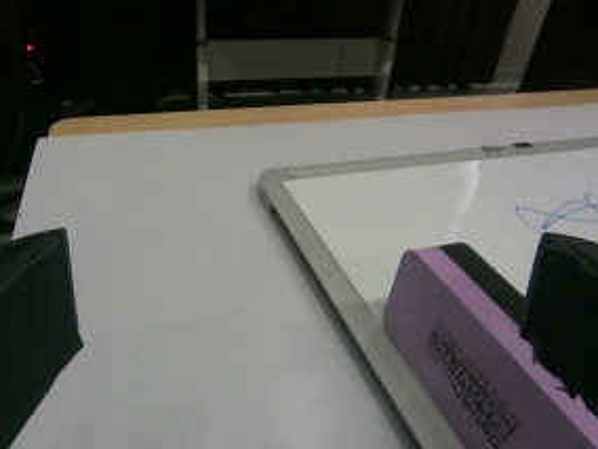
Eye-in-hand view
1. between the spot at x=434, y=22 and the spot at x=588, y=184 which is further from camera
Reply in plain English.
Between the spot at x=434, y=22 and the spot at x=588, y=184, the object deeper in the scene is the spot at x=434, y=22.
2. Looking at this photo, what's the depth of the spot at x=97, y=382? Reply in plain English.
From where the picture was taken, the spot at x=97, y=382 is about 0.6 ft away.
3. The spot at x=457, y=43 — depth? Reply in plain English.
The depth of the spot at x=457, y=43 is 7.2 ft.
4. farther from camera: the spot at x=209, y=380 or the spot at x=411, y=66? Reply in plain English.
In this photo, of the spot at x=209, y=380 and the spot at x=411, y=66, the more distant one is the spot at x=411, y=66.
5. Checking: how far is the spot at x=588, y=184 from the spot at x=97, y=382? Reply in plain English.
The straight-line distance between the spot at x=588, y=184 and the spot at x=97, y=382 is 1.3 ft.
